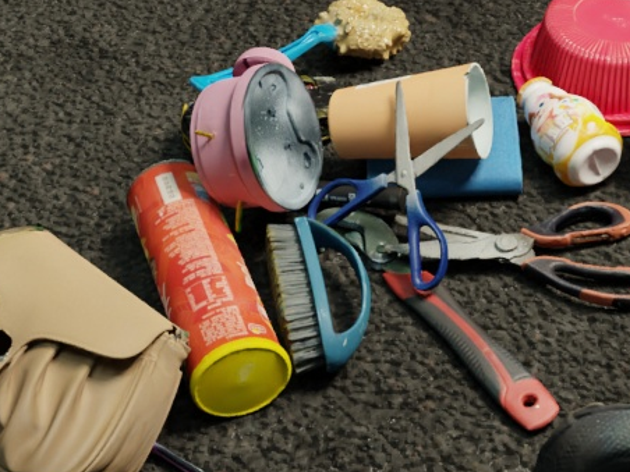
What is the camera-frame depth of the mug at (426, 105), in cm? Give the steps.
Edge pixels: (329, 132), (490, 105)
Actual span across the view ≈ 13.4 cm
Apparent span = sqrt((490 - 329)^2 + (132 - 105)^2) = 163 px
Focal length ≈ 1280 px
Depth = focal length * actual span / apparent span = 1280 * 13.4 / 163 = 105.2 cm
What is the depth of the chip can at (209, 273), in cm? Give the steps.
Edge pixels: (164, 161), (250, 414)
Actual span across the view ≈ 20.1 cm
Apparent span = sqrt((250 - 164)^2 + (414 - 161)^2) = 267 px
Depth = focal length * actual span / apparent span = 1280 * 20.1 / 267 = 96.4 cm
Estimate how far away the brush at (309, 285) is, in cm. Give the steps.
Edge pixels: (298, 216), (334, 370)
Actual span across the view ≈ 11.9 cm
Apparent span = sqrt((334 - 298)^2 + (370 - 216)^2) = 158 px
Depth = focal length * actual span / apparent span = 1280 * 11.9 / 158 = 96.4 cm
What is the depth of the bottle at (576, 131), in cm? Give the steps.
Edge pixels: (523, 84), (609, 176)
Actual span across the view ≈ 10.7 cm
Apparent span = sqrt((609 - 523)^2 + (176 - 84)^2) = 126 px
Depth = focal length * actual span / apparent span = 1280 * 10.7 / 126 = 108.7 cm
